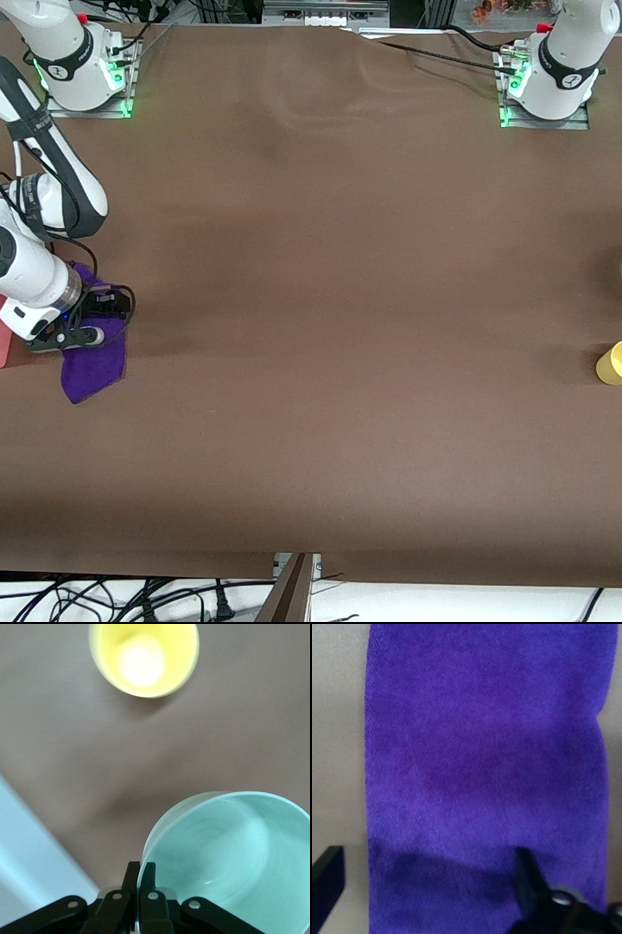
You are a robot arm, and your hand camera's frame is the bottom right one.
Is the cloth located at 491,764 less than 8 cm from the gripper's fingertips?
Yes
